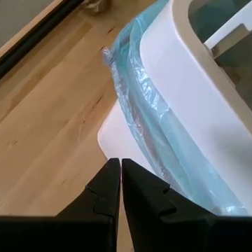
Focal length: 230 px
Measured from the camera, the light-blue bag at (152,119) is 6.5 inches away.
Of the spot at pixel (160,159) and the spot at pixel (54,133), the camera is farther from the spot at pixel (54,133).
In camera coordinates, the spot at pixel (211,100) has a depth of 4.9 inches.
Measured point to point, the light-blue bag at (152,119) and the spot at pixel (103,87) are 11.5 inches apart.
